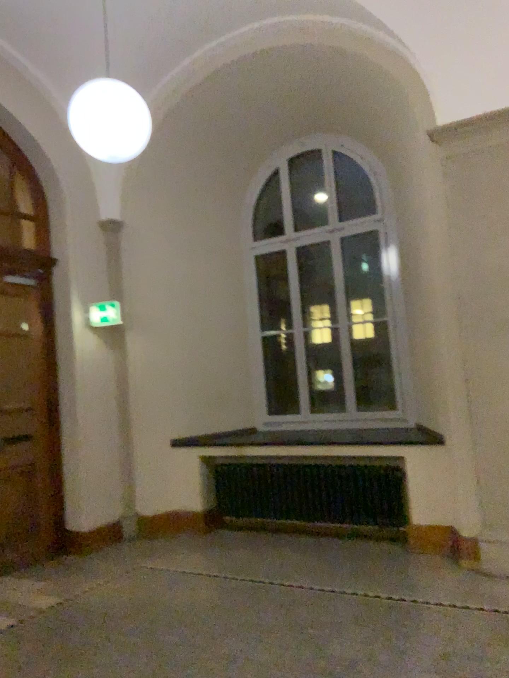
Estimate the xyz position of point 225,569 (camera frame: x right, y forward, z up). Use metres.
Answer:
(-0.21, 4.34, -1.82)

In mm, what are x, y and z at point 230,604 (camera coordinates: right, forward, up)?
(-149, 3723, -1785)

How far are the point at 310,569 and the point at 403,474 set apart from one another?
1180 mm

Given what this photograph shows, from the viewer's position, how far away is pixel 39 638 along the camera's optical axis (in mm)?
3453

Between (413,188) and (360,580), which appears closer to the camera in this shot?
(360,580)

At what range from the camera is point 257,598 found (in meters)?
3.77

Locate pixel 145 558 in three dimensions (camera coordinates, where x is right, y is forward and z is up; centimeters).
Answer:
(-90, 473, -189)

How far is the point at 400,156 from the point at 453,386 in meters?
1.87

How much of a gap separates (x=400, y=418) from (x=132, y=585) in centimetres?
256

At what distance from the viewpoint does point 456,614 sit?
3354mm

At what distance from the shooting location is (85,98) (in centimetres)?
338

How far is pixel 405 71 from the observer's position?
436cm

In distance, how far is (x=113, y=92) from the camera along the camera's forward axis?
11.3 feet

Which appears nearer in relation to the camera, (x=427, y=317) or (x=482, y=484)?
(x=482, y=484)

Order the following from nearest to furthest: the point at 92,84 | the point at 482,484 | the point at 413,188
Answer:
the point at 92,84, the point at 482,484, the point at 413,188

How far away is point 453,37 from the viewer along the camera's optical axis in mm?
4121

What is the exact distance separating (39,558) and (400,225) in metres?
4.19

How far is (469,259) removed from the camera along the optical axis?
4.08m

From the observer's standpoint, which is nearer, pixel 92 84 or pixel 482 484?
pixel 92 84

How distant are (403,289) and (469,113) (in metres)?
1.47

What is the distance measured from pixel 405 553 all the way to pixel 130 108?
3.79 m

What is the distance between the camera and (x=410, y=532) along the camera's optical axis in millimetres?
4707

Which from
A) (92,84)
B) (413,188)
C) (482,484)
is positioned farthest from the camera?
(413,188)
